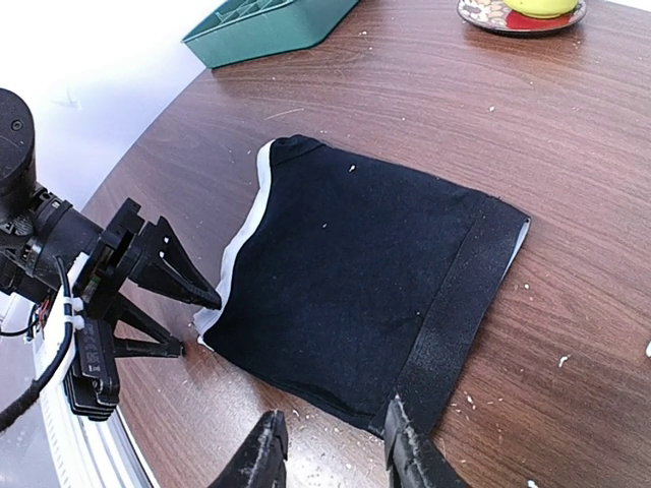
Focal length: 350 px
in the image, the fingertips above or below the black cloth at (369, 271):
below
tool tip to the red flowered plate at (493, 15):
43.4 centimeters
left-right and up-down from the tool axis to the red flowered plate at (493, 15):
right: 18.9 centimeters / up: 20.5 centimeters
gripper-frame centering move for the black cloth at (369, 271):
right: 2.3 centimeters / down: 2.1 centimeters
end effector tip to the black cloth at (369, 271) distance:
13.9 centimeters
